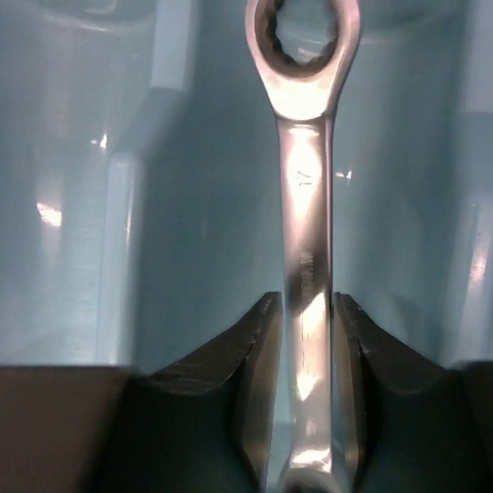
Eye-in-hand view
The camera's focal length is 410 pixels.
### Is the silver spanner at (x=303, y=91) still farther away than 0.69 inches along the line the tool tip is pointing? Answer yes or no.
Yes.

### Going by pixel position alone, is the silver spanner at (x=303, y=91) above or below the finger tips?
Above.

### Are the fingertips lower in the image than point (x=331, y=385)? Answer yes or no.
No.

